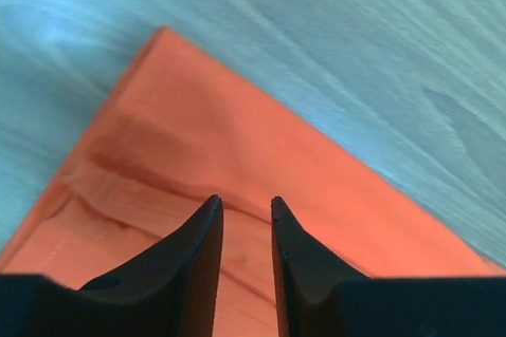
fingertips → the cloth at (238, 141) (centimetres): 5.3
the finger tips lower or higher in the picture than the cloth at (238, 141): lower
